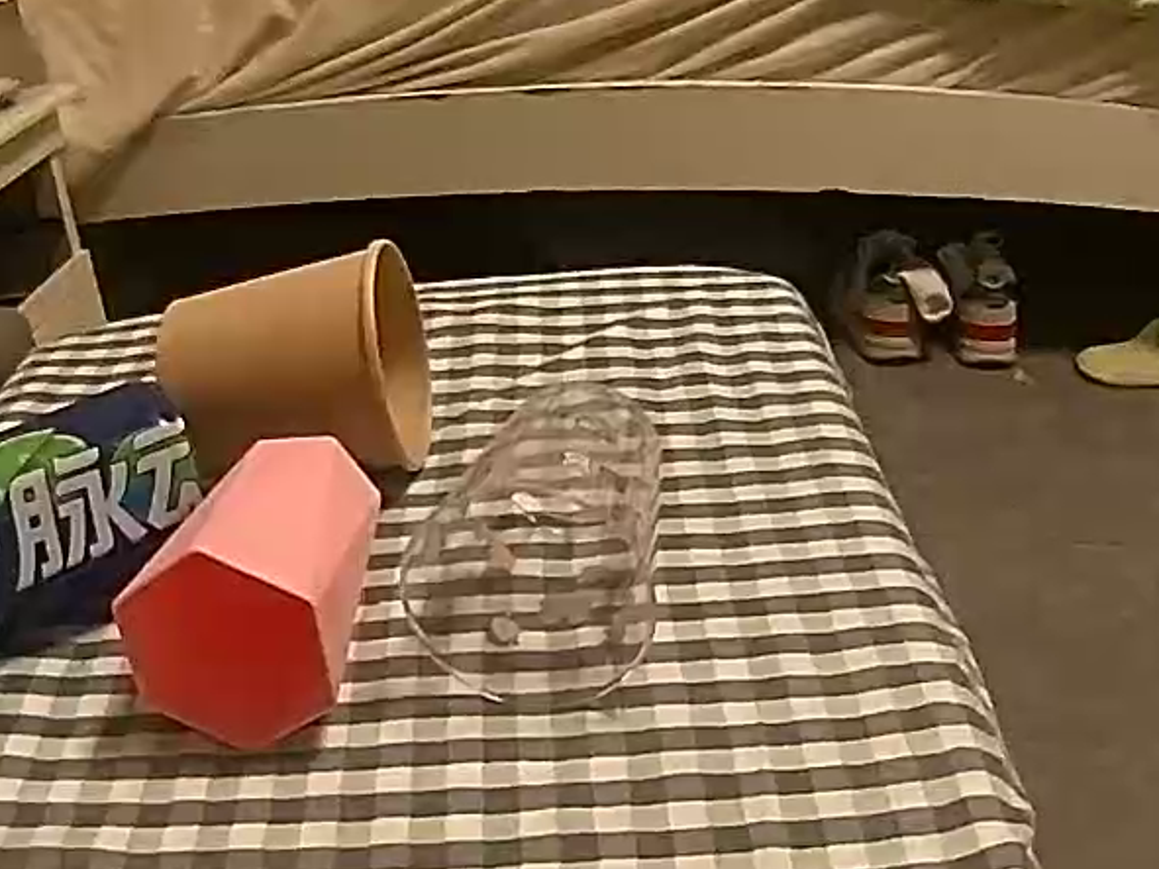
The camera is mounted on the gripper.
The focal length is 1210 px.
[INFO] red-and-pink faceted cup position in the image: (x=244, y=591)
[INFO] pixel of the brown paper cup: (x=302, y=356)
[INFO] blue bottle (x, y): (x=38, y=522)
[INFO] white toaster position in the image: No white toaster visible.
